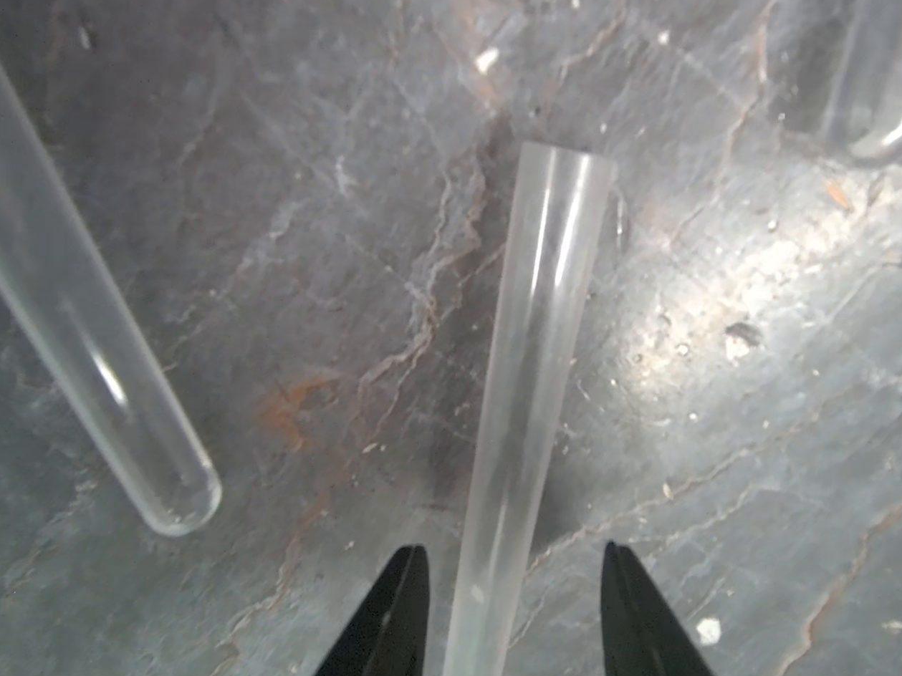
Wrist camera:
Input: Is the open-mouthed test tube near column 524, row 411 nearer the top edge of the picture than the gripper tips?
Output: yes
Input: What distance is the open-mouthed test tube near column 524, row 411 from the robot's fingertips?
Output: 3.0 cm
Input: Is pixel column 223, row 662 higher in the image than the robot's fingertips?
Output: no
